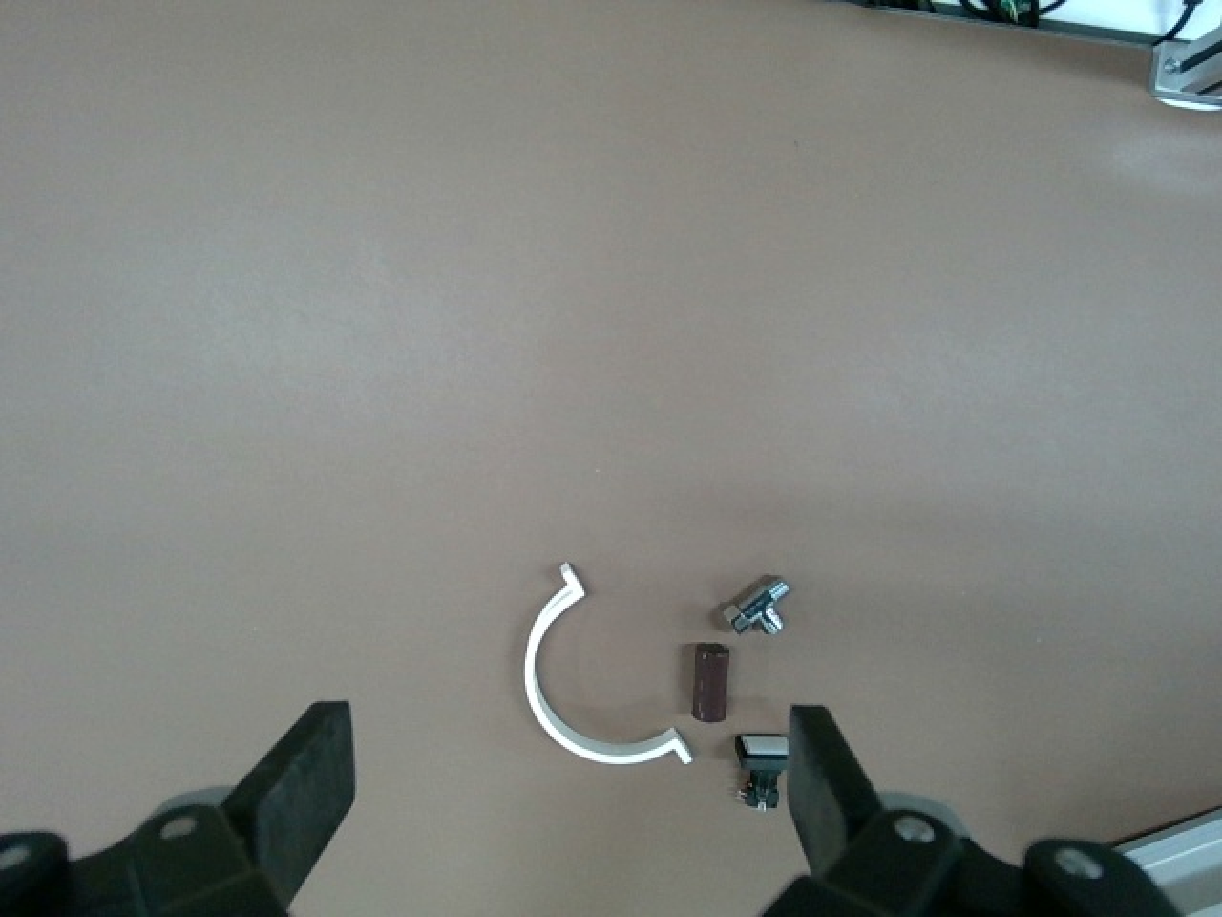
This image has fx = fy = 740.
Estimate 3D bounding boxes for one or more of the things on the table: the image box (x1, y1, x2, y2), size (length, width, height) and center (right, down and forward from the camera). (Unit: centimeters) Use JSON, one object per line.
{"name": "white curved plastic piece", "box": [525, 564, 693, 764], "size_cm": [19.9, 9.3, 1.8], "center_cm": [-2.2, 19.7, 63.0]}

